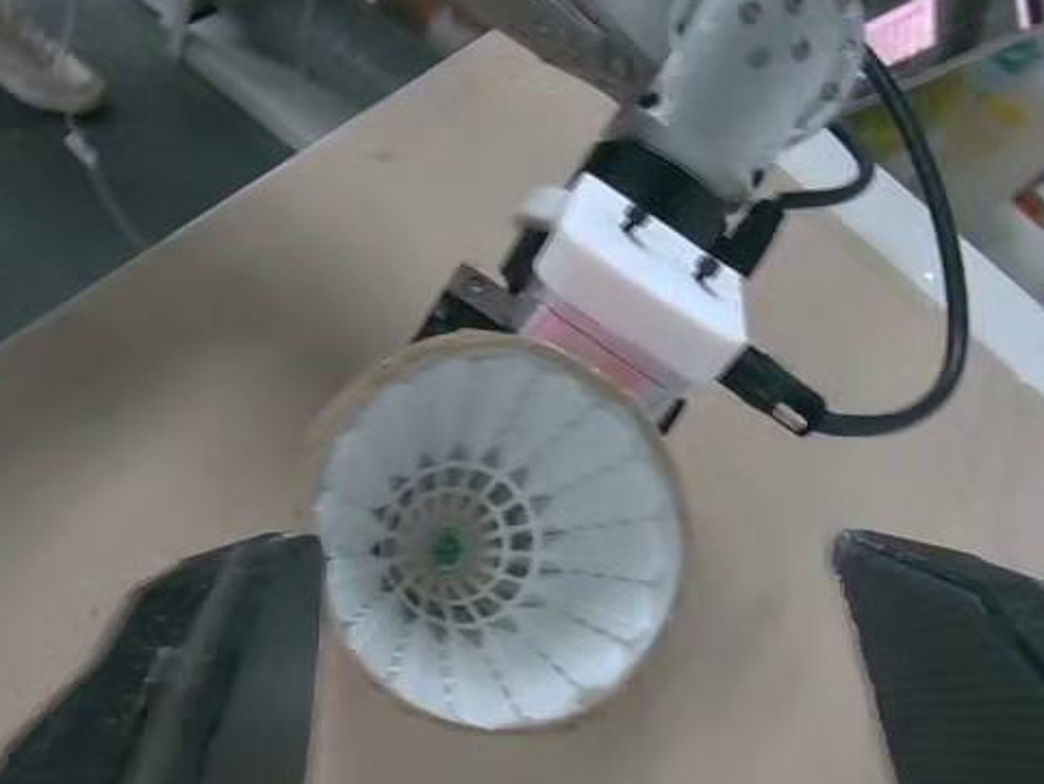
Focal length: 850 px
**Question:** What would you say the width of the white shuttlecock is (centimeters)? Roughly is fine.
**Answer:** 7

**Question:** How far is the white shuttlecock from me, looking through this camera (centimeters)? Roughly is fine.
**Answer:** 17

